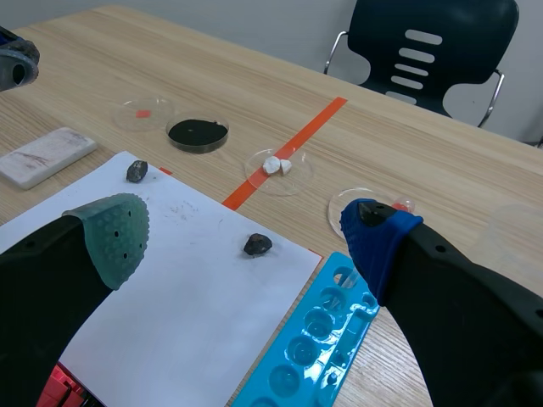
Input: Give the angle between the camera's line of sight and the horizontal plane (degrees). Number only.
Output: 48
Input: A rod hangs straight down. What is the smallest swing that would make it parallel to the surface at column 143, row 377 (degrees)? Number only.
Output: 90
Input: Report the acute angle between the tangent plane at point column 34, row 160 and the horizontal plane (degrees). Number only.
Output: 3
